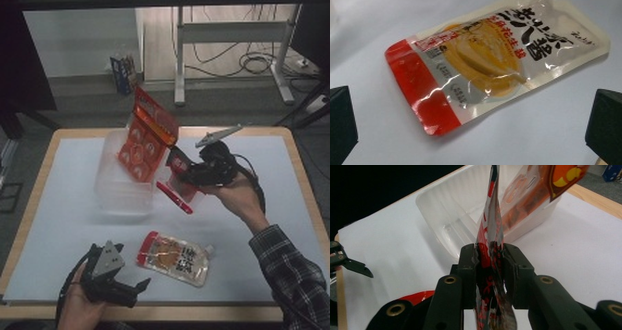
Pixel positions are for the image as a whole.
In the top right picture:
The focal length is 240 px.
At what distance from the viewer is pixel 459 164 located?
13.8cm

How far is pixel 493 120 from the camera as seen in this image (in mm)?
159

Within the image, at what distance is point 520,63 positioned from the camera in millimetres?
176

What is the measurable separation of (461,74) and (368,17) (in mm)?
120

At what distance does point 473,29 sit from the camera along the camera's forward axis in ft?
0.603

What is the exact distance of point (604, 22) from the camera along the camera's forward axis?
0.229 meters

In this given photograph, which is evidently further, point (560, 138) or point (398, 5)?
point (398, 5)

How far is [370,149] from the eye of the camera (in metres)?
0.139

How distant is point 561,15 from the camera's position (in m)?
0.210

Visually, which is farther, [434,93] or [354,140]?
[434,93]

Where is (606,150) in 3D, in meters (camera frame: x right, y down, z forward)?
(0.047, 0.025, 0.088)

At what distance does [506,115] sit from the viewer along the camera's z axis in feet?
0.529

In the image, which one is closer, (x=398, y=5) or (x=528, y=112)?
(x=528, y=112)

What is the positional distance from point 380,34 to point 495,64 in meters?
0.107

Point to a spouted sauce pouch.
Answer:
(496, 57)

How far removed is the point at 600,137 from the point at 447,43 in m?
0.117

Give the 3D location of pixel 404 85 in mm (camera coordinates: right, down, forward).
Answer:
(-48, 2, 153)

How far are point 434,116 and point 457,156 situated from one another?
0.028 m
